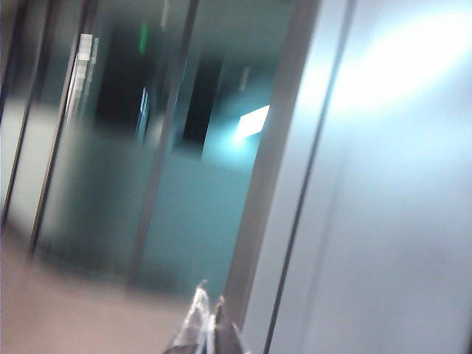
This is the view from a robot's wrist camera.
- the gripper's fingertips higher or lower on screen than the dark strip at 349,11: lower
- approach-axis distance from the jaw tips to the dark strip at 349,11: 25.6 centimeters
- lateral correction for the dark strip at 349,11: right
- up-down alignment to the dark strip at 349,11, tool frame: 6.4 centimeters up
